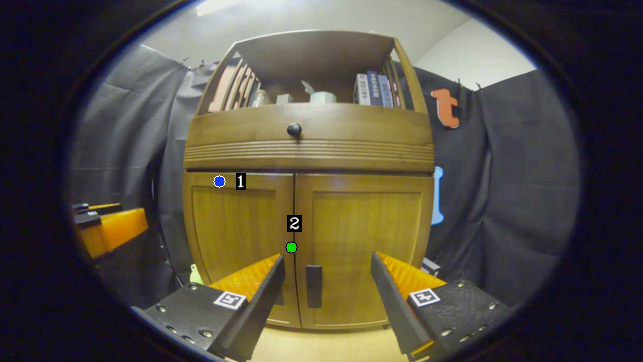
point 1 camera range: 279 mm
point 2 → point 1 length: 191 mm
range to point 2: 278 mm
